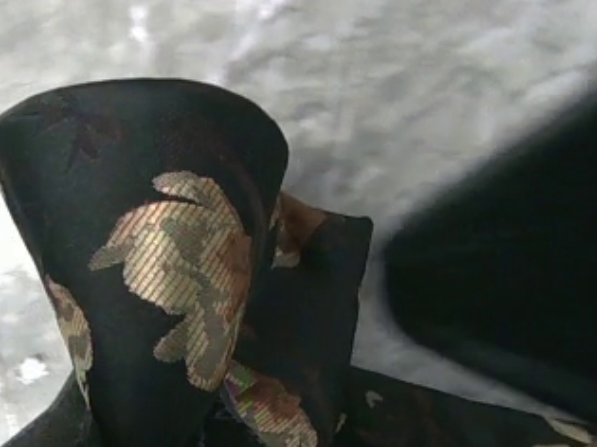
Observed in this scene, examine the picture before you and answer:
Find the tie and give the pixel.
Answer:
(156, 258)

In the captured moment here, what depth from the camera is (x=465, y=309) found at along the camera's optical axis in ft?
0.243

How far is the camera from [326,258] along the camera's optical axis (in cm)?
16.6

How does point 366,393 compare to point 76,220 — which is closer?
point 76,220

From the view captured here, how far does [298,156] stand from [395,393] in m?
0.061

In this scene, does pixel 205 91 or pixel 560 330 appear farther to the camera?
pixel 205 91

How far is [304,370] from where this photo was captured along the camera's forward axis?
0.523 feet

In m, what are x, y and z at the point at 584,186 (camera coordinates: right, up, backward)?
(0.022, 0.003, -0.061)

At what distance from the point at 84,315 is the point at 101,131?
0.083 ft

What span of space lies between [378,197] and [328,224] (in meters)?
0.022

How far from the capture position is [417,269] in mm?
76

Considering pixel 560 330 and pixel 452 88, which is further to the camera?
pixel 452 88

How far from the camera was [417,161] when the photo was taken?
0.184 m

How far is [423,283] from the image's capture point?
0.076 m

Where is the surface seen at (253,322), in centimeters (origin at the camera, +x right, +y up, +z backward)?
(-1.0, -2.1, -15.7)

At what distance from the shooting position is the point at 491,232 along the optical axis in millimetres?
68

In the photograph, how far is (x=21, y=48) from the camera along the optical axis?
0.590 feet
